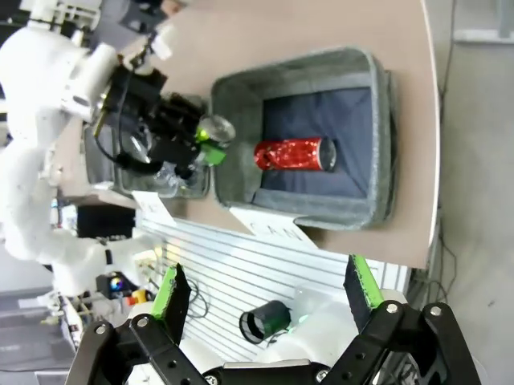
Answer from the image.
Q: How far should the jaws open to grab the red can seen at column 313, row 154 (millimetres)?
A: approx. 46 mm
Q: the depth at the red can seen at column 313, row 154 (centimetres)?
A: approx. 40.7 cm
